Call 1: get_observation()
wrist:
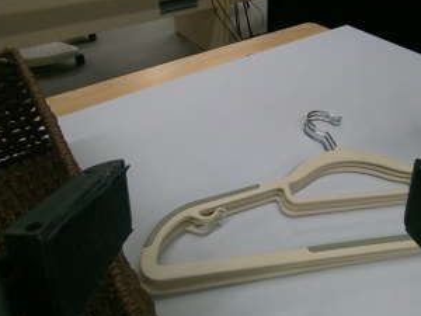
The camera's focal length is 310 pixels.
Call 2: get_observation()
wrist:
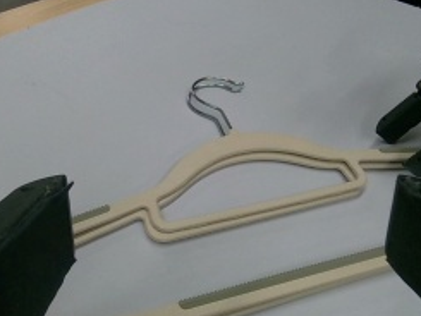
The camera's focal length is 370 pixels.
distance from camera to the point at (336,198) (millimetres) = 262
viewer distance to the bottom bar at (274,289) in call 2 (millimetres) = 210
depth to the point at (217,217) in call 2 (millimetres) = 243
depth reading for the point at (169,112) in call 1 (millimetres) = 423
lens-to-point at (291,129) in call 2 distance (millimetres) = 314
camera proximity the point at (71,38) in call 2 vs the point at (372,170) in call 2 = point at (372,170) in call 2
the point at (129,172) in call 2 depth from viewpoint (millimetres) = 267
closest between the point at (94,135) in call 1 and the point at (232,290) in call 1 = point at (232,290) in call 1
